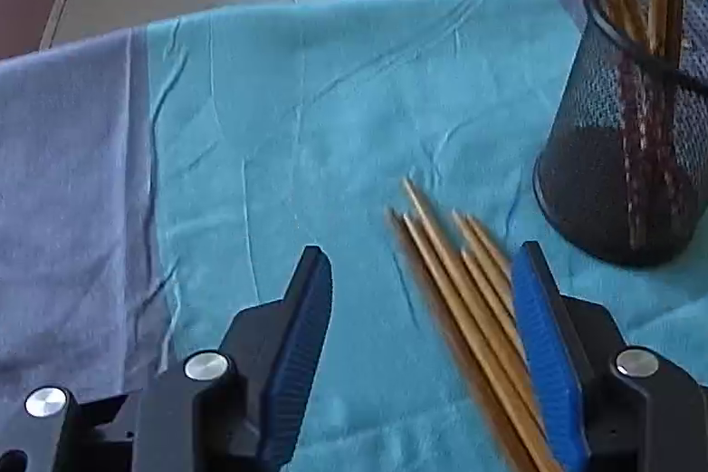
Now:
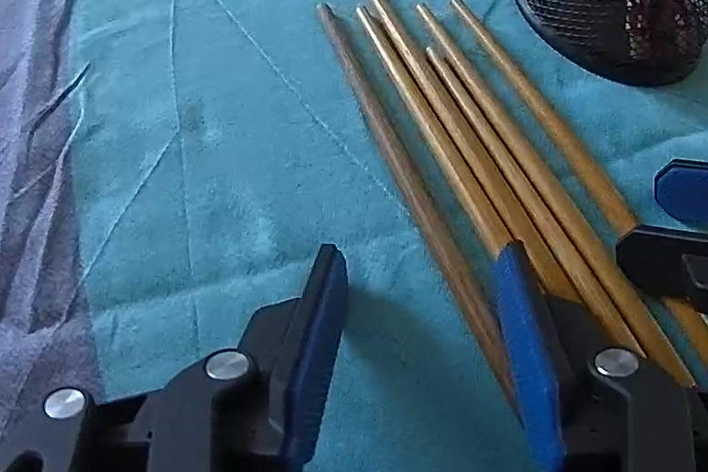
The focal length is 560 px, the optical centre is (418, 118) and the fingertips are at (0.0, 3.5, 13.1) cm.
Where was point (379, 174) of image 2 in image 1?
[425, 360]
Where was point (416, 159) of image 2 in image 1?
[455, 346]
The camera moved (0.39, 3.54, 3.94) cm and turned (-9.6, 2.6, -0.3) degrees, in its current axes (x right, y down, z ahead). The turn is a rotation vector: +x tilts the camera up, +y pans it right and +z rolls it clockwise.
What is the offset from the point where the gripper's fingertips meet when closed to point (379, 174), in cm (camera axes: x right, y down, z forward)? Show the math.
In image 1: (425, 360)
Lens distortion: too large to triangulate
Depth ≈ 13.9 cm
Right of the camera = (x − centre x) × depth ÷ focal length = (379 − 418) × 13.9 ÷ 560 = -1.0 cm
Down from the camera = (y − centre y) × depth ÷ focal length = (174 − 118) × 13.9 ÷ 560 = 1.4 cm
Offset = (right, down, depth) − fingertips = (-1.0, 1.4, 13.9) − (0.0, 3.5, 13.1) = (-1.0, -2.1, 0.8) cm
Between the fingers? maybe
